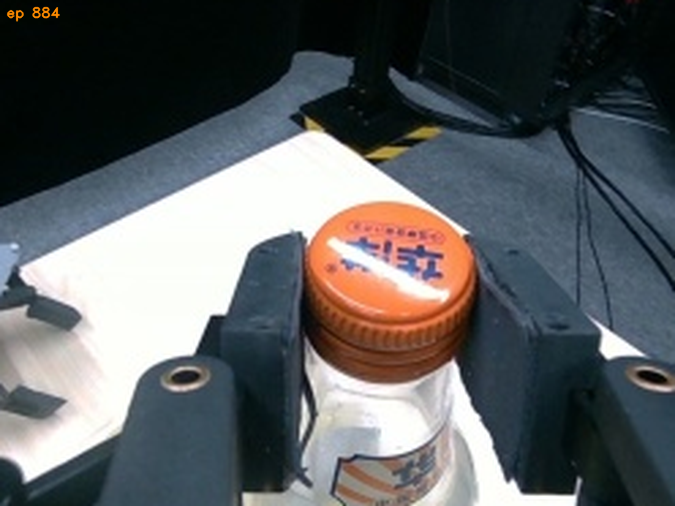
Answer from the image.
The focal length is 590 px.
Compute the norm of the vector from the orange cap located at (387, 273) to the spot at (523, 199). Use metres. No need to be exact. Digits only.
1.65
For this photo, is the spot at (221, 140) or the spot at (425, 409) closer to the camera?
spot at (425, 409)
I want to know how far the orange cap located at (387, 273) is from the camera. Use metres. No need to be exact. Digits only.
0.09
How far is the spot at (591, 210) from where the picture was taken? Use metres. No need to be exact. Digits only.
1.63
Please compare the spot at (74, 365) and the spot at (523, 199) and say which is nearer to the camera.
spot at (74, 365)
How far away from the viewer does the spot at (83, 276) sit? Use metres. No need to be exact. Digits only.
0.56
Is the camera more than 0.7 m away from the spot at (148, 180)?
Yes
